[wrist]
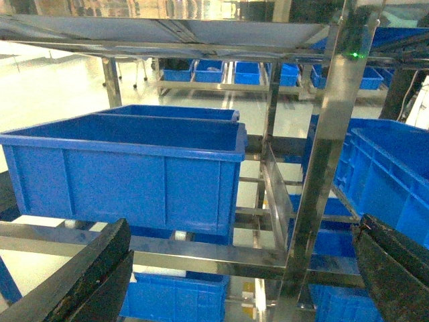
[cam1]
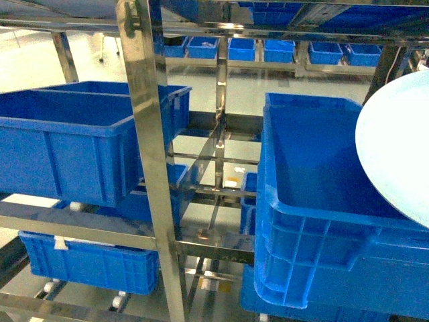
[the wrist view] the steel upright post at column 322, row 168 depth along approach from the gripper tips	23.1 cm.
